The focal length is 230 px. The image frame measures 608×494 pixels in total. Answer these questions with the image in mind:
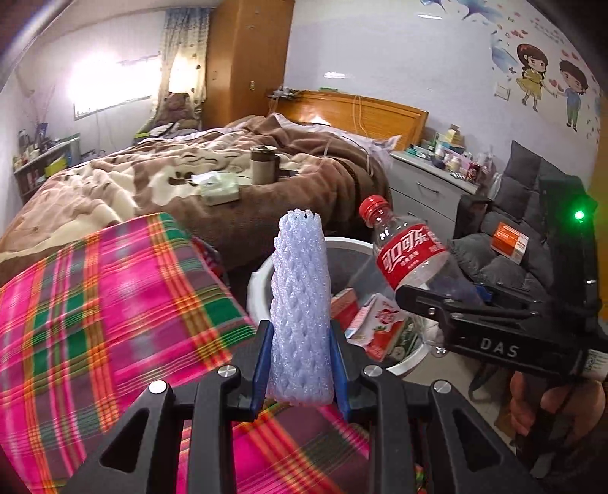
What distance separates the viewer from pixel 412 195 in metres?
0.870

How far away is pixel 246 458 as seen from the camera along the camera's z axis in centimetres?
13.0

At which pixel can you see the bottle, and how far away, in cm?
(407, 255), 17.1 cm

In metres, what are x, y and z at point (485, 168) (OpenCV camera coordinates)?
(0.884, -0.472, 0.787)

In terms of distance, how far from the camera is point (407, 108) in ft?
3.262

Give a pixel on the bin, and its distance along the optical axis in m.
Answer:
(262, 277), 0.286 m

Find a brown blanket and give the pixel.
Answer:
(190, 179)

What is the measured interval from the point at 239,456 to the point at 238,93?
7.256ft

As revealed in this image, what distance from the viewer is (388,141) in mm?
1006

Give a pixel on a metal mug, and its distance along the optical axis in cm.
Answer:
[262,163], 67.5 cm

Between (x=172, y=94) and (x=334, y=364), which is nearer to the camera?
(x=334, y=364)

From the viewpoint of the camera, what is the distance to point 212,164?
736 millimetres

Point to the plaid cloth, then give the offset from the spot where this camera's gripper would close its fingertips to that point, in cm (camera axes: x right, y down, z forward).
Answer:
[106,312], offset (-23.5, 2.1, 7.5)

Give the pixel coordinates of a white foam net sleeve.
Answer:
[300,304]

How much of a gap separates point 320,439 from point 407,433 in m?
0.140

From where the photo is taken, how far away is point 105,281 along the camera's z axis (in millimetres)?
239

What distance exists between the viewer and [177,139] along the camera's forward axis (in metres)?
1.257

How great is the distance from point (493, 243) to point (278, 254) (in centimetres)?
79.0

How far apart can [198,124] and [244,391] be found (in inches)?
109.52

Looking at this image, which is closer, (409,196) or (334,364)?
(334,364)

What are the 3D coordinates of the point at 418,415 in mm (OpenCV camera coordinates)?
(40, 51, 61)

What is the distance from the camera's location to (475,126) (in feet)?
2.644

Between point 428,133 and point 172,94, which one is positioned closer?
point 428,133
